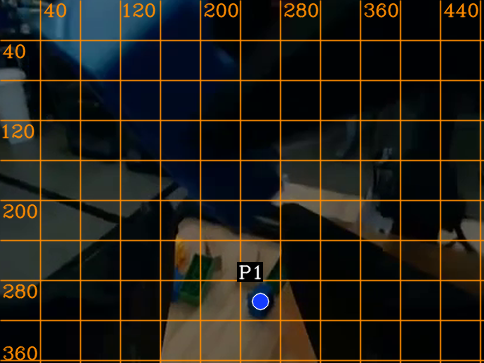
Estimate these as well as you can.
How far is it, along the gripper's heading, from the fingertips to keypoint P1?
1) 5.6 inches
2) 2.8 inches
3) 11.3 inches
3
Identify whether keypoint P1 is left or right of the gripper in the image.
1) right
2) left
1
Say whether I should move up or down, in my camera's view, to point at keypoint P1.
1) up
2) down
2
